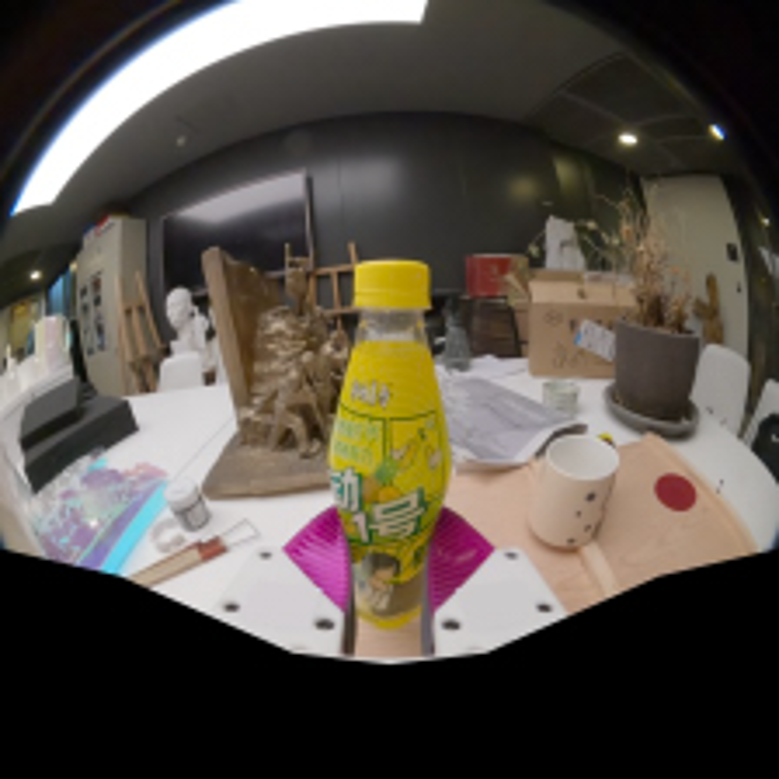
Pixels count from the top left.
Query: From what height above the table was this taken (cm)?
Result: The camera is at 27.4 centimeters.
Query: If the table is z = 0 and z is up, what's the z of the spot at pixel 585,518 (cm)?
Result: Its height is 6.0 centimeters.
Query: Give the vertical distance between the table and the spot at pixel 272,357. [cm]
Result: Its height is 17.2 centimeters.
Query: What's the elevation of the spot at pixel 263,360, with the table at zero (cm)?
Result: Its height is 16.9 centimeters.
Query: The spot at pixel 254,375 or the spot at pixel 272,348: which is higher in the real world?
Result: It's the spot at pixel 272,348.
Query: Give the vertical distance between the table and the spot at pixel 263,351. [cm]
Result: Its height is 18.5 centimeters.
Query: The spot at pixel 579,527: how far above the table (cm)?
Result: It's 4.8 centimeters up.
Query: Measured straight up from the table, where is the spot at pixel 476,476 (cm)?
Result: Its height is 0.0 centimeters.
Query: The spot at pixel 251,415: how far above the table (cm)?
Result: Its height is 9.0 centimeters.
